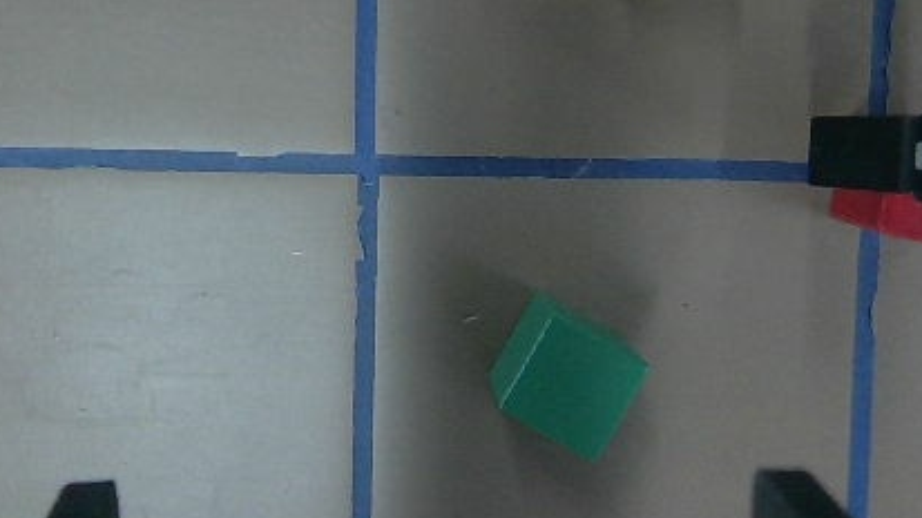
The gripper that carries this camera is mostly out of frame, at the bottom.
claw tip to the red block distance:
14 in
